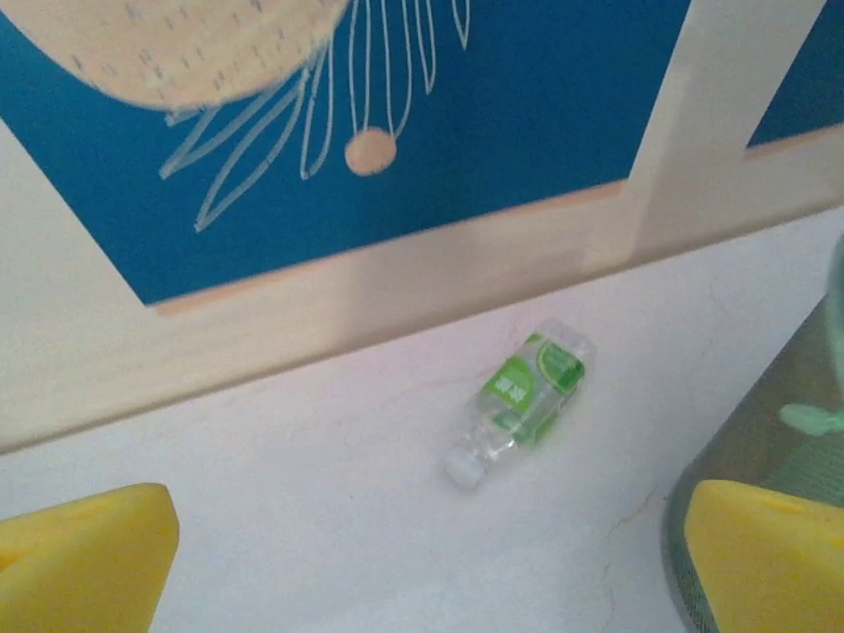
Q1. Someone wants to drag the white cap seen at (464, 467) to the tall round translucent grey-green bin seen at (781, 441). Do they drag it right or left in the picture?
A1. Right

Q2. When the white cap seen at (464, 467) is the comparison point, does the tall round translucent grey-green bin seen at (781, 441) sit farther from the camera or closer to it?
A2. Closer

